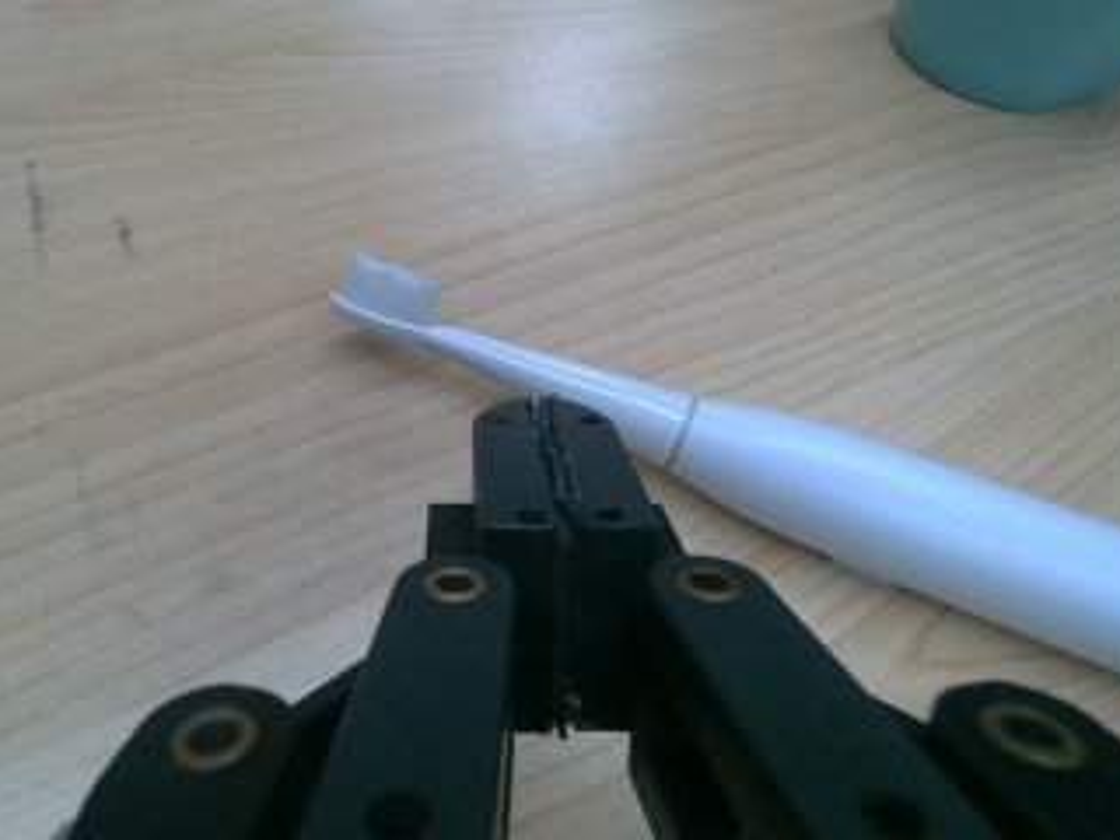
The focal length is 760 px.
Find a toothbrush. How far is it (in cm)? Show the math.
Position in the image: (932, 530)
Endpoints: (755, 519), (793, 418)
Size in pixels = sqrt((793 - 755)^2 + (519 - 418)^2) = 108 px
Physical size: about 2.1 cm
Depth = focal length * physical size / size in pixels = 760 * 2.1 / 108 = 14.8 cm
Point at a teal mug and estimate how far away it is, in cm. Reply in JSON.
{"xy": [1020, 54], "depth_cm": 22.4}
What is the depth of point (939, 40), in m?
0.24
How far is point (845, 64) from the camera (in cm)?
24.9
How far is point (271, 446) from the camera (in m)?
0.17
